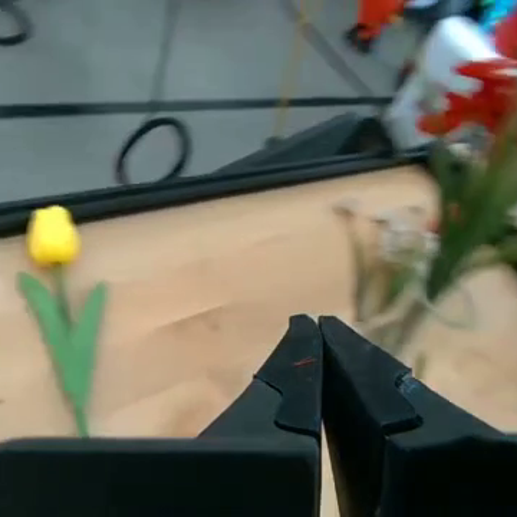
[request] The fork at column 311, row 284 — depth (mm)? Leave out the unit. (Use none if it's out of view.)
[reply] none
